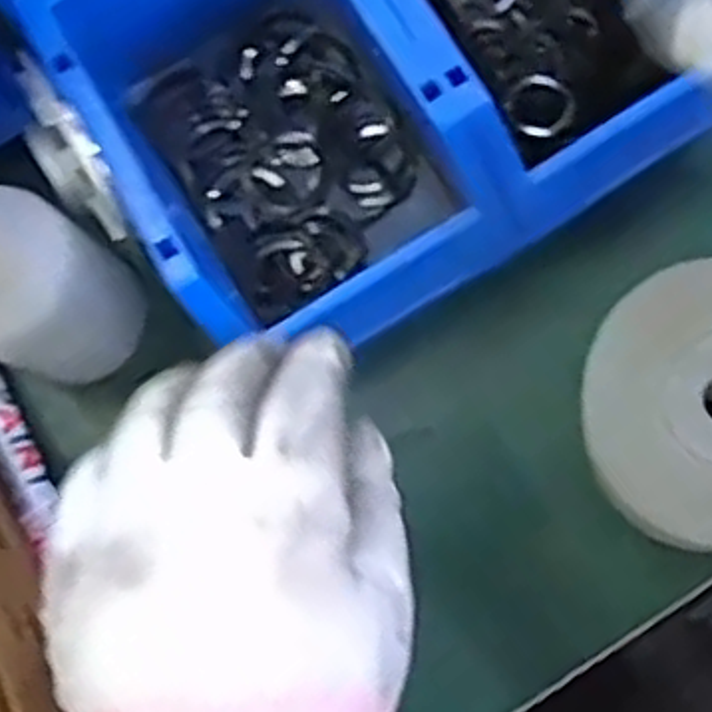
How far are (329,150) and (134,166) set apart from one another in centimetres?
8.5

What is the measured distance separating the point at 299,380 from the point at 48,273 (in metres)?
0.116

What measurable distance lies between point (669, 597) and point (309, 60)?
24.0cm

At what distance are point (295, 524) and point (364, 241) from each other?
0.180 metres

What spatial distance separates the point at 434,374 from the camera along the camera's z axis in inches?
16.06

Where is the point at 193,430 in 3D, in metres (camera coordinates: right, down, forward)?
(-0.040, 0.018, 0.304)

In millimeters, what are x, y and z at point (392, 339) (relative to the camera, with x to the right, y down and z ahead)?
(14, -6, 415)

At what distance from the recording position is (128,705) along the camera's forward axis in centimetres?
28.1

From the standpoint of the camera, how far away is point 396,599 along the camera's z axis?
29.9 cm

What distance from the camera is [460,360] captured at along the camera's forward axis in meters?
0.410

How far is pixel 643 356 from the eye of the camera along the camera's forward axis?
0.347 meters

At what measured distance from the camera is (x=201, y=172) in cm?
44.1

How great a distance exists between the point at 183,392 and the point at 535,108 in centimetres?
16.6

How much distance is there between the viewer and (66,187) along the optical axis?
1.316 ft

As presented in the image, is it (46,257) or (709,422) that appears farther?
(46,257)

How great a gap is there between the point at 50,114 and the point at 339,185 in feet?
0.350

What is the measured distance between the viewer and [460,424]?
404 mm

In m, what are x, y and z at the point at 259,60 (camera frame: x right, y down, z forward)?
(-0.037, -0.115, 0.451)

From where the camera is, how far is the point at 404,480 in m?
0.400
